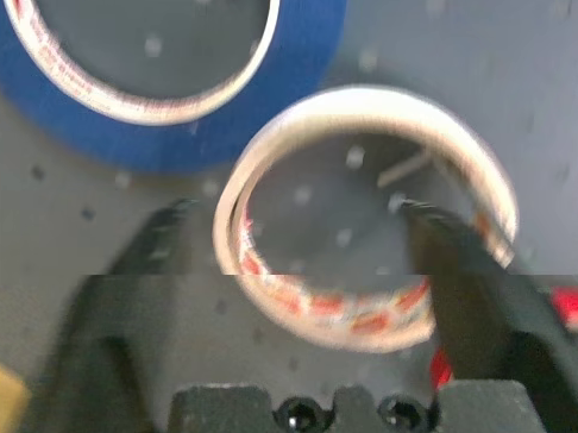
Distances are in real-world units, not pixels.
point (237, 231) to point (125, 405) straight line = 7.8 centimetres
point (363, 114) vs point (117, 362) nearer camera = point (117, 362)
point (463, 23) z-depth = 14.6 centimetres
distance from camera to point (125, 405) = 8.5 centimetres
